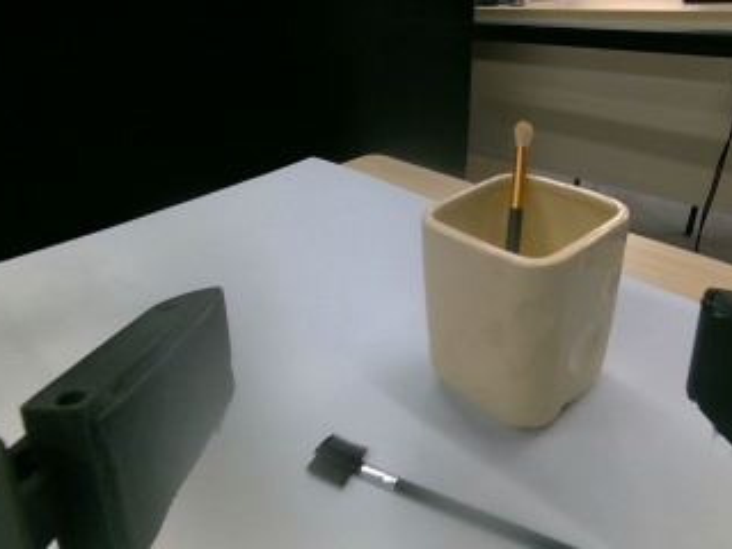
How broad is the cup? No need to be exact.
10 cm
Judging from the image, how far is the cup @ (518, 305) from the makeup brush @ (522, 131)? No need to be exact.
11 cm
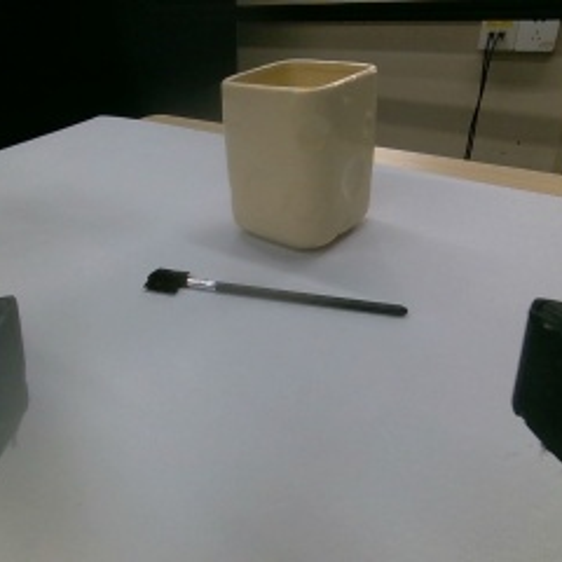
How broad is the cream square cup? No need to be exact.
10 cm
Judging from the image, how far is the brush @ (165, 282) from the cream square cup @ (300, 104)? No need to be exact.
14 cm
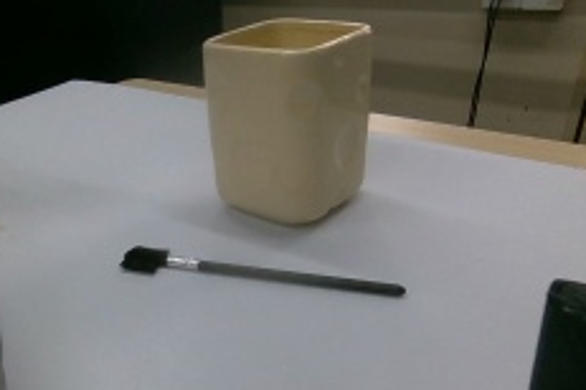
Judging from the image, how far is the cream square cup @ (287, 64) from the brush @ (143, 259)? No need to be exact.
14 cm
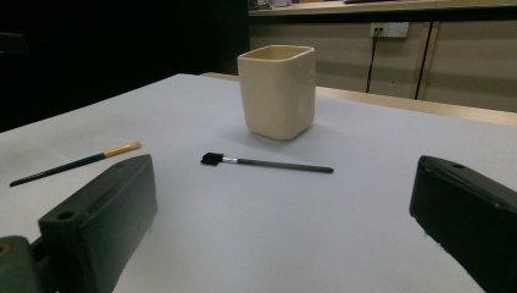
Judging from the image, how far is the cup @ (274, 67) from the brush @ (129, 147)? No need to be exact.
24 cm
